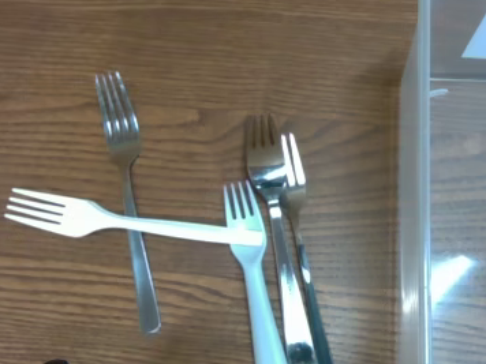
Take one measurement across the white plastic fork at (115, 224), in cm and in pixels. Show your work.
True size: about 15.9 cm
Endpoints: (7, 206), (226, 243)
Size in pixels = sqrt((226 - 7)^2 + (243 - 206)^2) = 222 px
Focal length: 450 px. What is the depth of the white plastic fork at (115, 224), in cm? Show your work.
Distance from the camera = focal length * true size / size in pixels = 450 * 15.9 / 222 = 32.2 cm
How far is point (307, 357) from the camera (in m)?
0.285
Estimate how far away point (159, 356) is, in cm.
28.7
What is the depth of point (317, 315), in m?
0.290
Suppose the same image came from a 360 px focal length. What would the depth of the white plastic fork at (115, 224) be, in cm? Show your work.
Distance from the camera = focal length * true size / size in pixels = 360 * 15.9 / 222 = 25.8 cm
